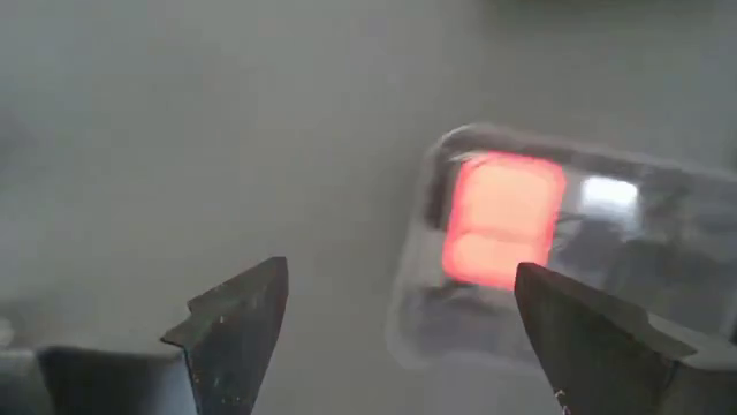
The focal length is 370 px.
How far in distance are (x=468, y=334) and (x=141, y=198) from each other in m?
0.29

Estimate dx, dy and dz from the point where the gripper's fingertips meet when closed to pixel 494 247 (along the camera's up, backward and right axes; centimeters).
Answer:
(-0.1, -8.5, 5.4)

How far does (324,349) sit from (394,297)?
75 millimetres

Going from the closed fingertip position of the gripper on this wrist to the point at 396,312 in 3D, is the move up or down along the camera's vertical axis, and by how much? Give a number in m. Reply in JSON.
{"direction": "down", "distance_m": 0.064}

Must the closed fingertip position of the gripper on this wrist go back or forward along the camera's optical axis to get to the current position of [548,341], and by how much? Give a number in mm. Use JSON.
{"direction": "back", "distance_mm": 20}

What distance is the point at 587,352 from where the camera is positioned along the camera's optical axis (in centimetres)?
7.5

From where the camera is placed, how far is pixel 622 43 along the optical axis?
253 mm

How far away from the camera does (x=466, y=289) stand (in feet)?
0.94

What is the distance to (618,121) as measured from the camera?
258 millimetres

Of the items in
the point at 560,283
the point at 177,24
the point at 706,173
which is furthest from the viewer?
the point at 177,24

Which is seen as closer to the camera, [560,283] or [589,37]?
[560,283]

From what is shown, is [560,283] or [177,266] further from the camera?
[177,266]

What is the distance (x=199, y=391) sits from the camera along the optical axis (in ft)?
0.20

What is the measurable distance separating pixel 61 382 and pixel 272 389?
32.0cm

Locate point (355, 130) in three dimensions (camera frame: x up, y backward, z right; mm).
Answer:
(60, -286, -12)

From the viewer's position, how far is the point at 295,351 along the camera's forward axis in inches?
12.35

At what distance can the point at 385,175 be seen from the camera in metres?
0.29

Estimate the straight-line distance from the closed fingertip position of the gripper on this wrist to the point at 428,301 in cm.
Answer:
19.4

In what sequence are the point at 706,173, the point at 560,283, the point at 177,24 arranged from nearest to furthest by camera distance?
the point at 560,283 → the point at 706,173 → the point at 177,24

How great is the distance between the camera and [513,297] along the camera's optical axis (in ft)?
0.92

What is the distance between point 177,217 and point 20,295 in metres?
0.19

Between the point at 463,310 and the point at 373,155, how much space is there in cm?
13.9

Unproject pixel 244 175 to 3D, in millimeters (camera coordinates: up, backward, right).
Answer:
(27, -303, -103)

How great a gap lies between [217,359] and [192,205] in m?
0.28

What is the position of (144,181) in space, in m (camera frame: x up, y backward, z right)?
(0.023, -0.317, -0.194)

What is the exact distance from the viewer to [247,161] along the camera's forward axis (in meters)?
0.30

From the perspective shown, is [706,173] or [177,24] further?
[177,24]
